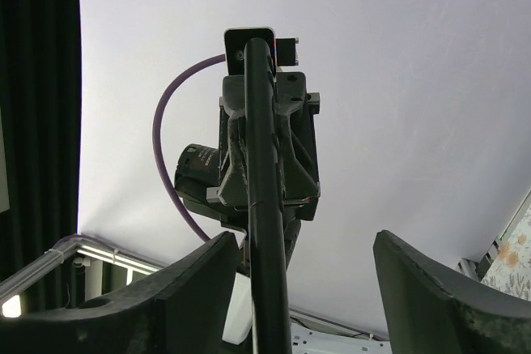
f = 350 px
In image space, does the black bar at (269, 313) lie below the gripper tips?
Yes.
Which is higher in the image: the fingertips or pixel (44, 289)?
In the image, the fingertips appear higher than pixel (44, 289).
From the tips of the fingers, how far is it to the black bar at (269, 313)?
38 mm away.
